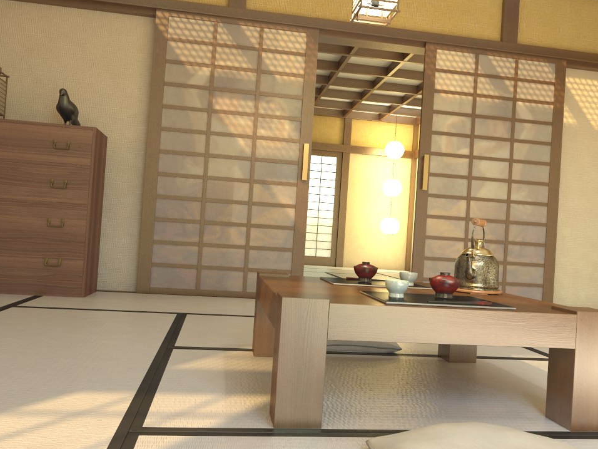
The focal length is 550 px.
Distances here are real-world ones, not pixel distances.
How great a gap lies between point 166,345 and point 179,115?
2.48 m

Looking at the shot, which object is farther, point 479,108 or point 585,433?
point 479,108

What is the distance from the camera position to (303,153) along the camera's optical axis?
181 inches

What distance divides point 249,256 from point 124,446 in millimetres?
3240

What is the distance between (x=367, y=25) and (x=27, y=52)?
109 inches

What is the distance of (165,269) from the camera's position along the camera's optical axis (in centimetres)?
443

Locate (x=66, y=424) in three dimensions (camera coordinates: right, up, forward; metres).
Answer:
(-0.59, -0.51, 1.41)

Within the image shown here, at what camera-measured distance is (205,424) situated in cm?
148

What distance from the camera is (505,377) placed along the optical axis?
2241mm

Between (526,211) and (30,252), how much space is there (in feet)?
13.1

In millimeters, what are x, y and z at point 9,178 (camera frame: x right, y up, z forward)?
(-1979, 311, 3819)

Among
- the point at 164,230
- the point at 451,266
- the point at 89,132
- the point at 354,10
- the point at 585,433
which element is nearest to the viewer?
the point at 585,433

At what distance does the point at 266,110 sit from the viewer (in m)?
4.57

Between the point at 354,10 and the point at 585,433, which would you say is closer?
the point at 585,433

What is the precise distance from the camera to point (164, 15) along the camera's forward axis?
445 centimetres

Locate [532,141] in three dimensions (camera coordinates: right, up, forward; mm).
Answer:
(2063, 736, 4886)

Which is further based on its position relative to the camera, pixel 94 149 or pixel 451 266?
pixel 451 266

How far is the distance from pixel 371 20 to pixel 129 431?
8.55 ft

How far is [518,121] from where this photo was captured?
487 cm

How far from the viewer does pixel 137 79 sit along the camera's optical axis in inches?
178

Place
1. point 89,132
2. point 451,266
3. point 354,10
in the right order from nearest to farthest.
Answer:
point 354,10
point 89,132
point 451,266

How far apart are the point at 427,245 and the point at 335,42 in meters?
1.93

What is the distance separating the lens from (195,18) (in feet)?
14.7
